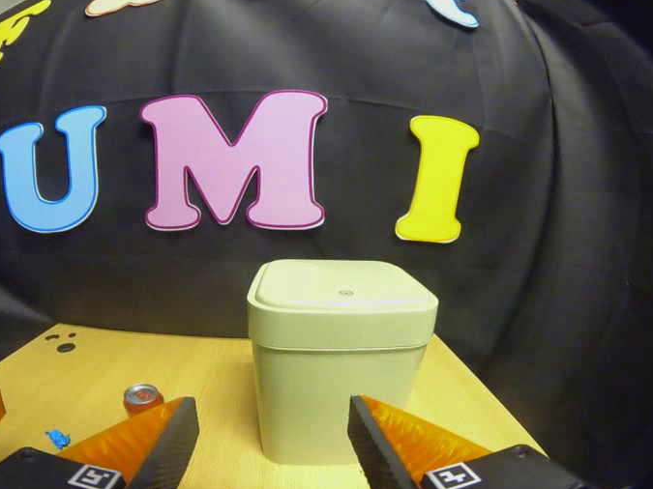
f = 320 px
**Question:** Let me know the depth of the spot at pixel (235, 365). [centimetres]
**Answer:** approx. 58.1 centimetres

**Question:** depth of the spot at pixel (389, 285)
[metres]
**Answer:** approx. 0.346 metres

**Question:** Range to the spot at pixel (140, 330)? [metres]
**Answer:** approx. 0.666 metres

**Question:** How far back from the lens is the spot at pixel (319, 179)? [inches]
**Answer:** approx. 22.7 inches

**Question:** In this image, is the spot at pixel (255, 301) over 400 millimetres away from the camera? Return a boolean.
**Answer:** false

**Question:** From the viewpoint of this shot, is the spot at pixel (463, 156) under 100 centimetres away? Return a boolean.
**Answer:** true

